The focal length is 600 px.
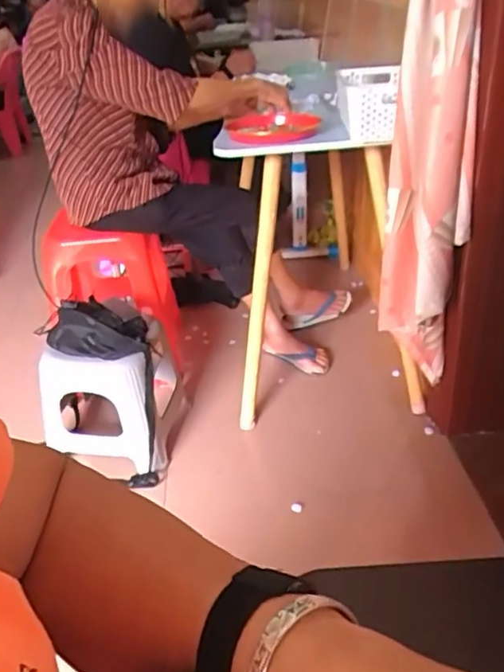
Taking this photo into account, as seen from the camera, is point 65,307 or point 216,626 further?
point 65,307

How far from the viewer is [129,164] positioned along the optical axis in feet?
4.907

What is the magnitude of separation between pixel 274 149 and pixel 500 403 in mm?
879

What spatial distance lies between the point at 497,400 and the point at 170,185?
1019 mm

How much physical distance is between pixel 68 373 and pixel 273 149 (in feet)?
2.236

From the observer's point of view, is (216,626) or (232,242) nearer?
(216,626)

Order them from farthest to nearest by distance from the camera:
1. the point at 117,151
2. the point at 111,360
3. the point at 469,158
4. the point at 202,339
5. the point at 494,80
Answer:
the point at 202,339, the point at 117,151, the point at 111,360, the point at 469,158, the point at 494,80

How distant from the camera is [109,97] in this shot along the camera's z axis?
4.261 feet

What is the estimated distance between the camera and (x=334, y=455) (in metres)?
1.544

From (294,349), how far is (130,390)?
2.154 ft

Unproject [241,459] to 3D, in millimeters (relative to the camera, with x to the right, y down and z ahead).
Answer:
(-27, 319, 1543)

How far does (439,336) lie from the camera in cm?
138.1

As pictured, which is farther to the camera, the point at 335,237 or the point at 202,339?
the point at 335,237

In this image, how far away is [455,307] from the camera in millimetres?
1293

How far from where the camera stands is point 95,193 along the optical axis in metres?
1.461

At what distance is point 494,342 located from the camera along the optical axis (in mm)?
1522

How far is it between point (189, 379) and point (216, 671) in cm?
148.4

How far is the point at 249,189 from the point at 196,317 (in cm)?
66.5

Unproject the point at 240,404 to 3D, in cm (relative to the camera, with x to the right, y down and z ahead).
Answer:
(-3.0, 18.1, 158.7)

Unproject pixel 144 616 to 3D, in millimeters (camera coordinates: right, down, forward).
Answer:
(-52, 135, 290)

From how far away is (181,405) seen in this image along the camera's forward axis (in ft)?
5.395

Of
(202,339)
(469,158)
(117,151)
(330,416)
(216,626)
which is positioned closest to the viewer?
(216,626)

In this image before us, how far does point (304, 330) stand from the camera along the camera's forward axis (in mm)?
1941
